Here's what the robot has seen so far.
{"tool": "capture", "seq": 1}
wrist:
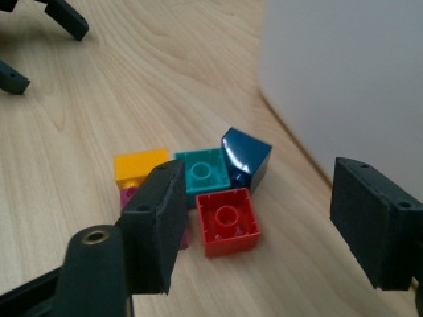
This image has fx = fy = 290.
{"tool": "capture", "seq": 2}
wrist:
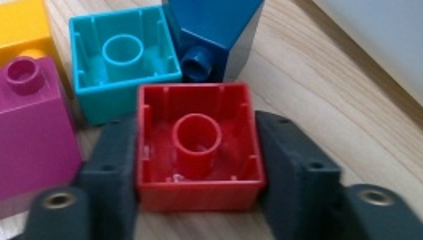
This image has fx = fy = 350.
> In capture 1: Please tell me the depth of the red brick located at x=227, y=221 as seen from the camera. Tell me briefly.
It's 17.1 cm away.
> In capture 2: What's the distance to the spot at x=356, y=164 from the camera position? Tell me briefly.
The depth is 12.0 cm.
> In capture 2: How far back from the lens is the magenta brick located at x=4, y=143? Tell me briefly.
Roughly 8.2 cm from the viewpoint.
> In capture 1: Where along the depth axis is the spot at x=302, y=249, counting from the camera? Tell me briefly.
17.4 cm or so.
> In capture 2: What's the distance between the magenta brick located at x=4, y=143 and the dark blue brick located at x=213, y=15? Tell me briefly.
About 6.9 cm, straight-line.
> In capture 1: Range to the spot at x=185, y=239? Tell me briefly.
Depth: 17.2 cm.
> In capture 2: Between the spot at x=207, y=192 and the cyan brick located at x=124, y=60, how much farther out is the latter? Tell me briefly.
About 3.3 cm.
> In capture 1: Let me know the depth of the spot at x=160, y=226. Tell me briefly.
The spot at x=160, y=226 sits about 7.1 cm away.
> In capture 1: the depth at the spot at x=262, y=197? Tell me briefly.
Close to 19.7 cm.
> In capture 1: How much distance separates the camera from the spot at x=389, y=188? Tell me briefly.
The spot at x=389, y=188 sits about 7.4 cm away.
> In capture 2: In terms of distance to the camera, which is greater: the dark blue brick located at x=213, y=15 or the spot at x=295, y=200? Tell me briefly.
The farther one is the dark blue brick located at x=213, y=15.
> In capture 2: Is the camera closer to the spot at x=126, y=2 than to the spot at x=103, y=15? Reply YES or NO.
NO
